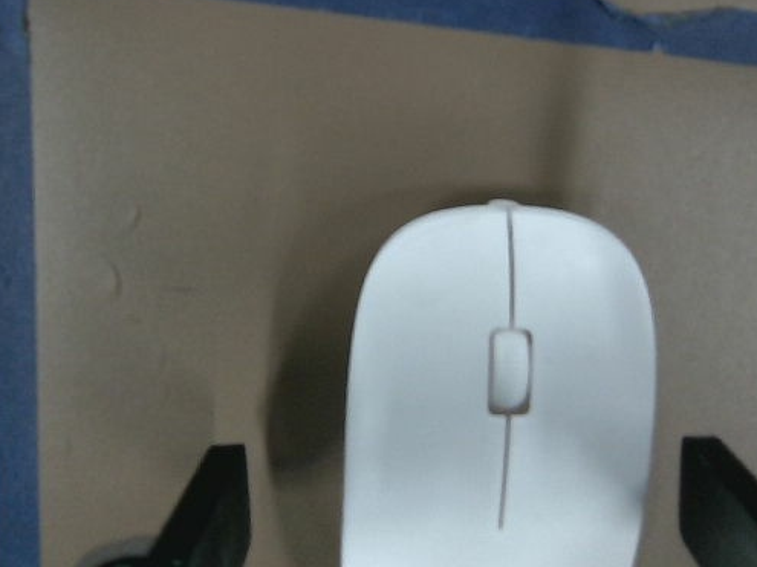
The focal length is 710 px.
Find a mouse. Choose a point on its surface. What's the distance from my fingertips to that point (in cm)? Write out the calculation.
Where the fingertips would meet: pixel (459, 456), depth: about 16.0 cm
Mouse: pixel (500, 390), depth: about 12.6 cm
Forward = object depth - fingertip depth = 12.6 - 16.0 = -3.4 cm
Right of the fingertips: about 0.5 cm
Down from the fingertips: about -2.4 cm
Distance = sqrt(forward^2 + right^2 + down^2) = sqrt((-3.4)^2 + 0.5^2 + (-2.4)^2) = 4.2 cm
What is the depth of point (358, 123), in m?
0.133
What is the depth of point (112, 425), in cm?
14.8
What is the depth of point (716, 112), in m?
0.138
